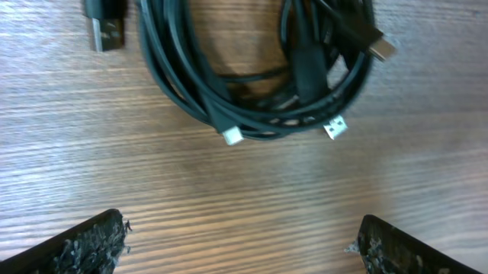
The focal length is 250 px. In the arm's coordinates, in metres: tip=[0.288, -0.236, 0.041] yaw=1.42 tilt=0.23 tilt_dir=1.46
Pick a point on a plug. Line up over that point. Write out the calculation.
Plug: at (104, 11)
Going straight down, the gripper lands at: (221, 156)
Error right in the picture ≈ -0.044 m
Error up in the picture ≈ 0.073 m
Picture right, in the arm's axes = (cos(yaw), sin(yaw)) = (cos(1.42), sin(1.42)) = (0.150, 0.989)
Picture up, in the arm's axes = (-sin(yaw), cos(yaw)) = (-0.989, 0.150)
Move = error right · picture right + error up · picture up = -0.044 · (0.150, 0.989) + 0.073 · (-0.989, 0.150) = (-0.079, -0.033) m
Target = tip + move = (0.288, -0.236) + (-0.079, -0.033) = (0.209, -0.269) m
Length of the move = √((-0.079)² + (-0.033)²) = 0.086 m
Lined up before the move (within 0.02 m)? 0.086 ≥ 0.02, so no
